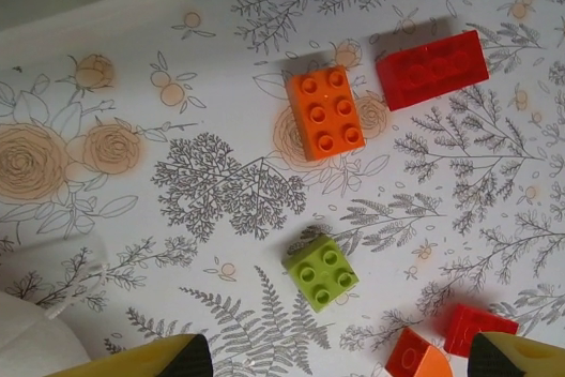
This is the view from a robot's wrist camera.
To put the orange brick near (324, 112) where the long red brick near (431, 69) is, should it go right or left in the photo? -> right
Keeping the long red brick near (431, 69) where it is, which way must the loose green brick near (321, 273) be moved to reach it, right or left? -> right
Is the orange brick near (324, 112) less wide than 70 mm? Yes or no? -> yes
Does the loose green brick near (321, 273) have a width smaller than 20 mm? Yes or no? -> no
